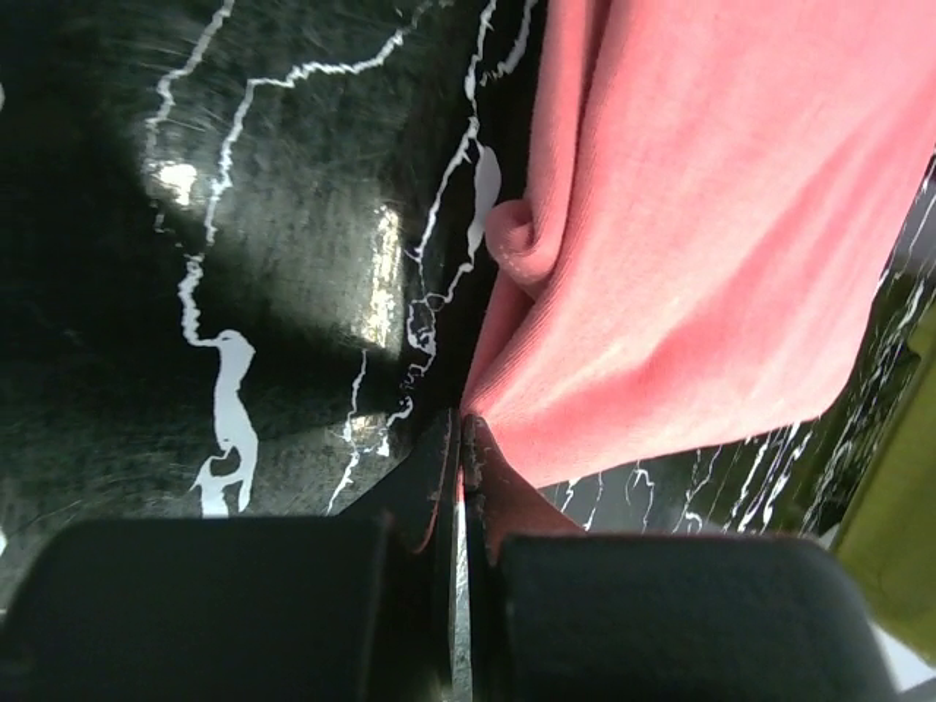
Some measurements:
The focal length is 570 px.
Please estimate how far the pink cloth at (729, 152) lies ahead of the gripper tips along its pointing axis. ~0.072 metres
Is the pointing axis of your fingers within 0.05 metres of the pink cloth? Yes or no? no
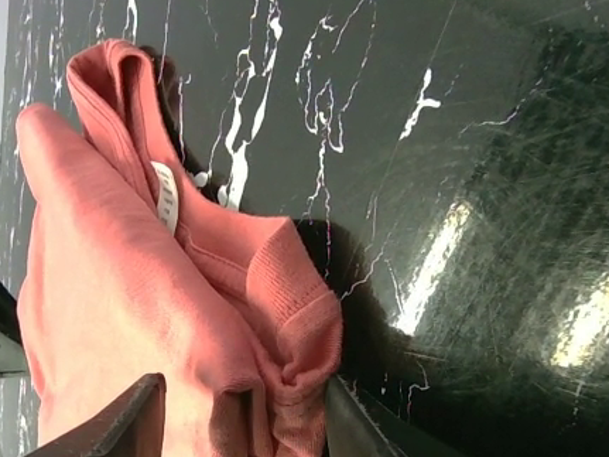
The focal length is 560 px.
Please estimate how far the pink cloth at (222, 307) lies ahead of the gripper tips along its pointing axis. ~0.026 metres
